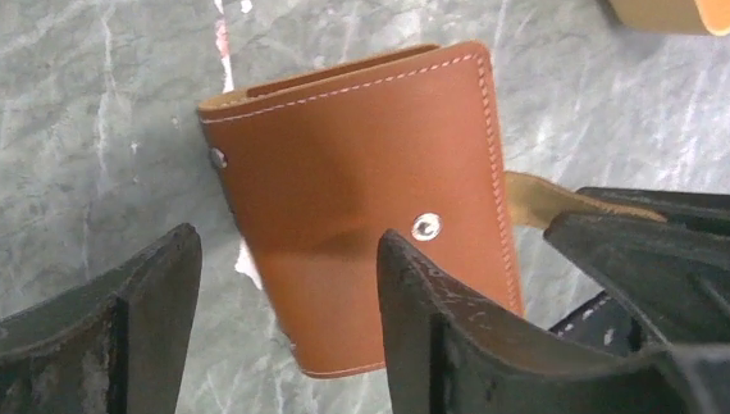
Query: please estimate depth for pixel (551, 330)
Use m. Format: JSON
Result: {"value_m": 0.334}
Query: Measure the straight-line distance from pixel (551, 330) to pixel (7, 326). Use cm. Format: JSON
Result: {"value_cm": 30.6}
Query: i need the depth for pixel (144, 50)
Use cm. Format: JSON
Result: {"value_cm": 14.1}
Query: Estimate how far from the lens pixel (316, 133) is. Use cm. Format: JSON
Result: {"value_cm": 14.6}
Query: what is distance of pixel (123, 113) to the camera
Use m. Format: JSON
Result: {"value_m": 0.142}
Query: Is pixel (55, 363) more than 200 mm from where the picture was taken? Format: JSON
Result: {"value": false}
